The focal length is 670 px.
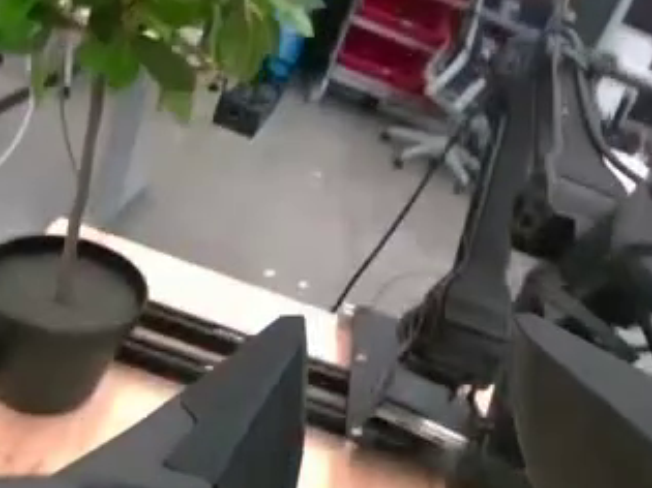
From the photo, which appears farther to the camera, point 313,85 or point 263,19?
point 313,85

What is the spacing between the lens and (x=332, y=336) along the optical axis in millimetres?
722

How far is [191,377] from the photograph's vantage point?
591 millimetres

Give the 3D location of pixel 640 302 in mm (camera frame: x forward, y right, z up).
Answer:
(324, 155, -29)

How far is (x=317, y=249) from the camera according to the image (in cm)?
280.4

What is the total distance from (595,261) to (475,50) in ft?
13.595

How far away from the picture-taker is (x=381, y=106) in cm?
453.4

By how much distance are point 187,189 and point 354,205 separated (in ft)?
2.874

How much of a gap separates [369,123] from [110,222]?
2566 mm

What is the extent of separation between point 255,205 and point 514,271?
2403 mm

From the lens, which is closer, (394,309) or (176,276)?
(176,276)

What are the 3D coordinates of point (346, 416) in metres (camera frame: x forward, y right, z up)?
(0.604, 0.019, -0.155)

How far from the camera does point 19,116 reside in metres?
2.806

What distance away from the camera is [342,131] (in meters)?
4.221

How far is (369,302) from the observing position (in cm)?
260.7

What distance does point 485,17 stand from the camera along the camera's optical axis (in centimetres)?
417.9

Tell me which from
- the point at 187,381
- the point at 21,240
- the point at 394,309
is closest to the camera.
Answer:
the point at 21,240

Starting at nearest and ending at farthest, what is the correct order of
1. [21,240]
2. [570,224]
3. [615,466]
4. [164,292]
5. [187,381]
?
[615,466]
[570,224]
[21,240]
[187,381]
[164,292]

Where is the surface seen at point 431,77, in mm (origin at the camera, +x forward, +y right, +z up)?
(4317, 688, 1083)

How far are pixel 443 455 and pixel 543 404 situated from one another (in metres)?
0.557

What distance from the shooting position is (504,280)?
0.557 meters

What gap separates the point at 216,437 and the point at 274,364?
0.064ft

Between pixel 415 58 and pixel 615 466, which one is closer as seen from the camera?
pixel 615 466
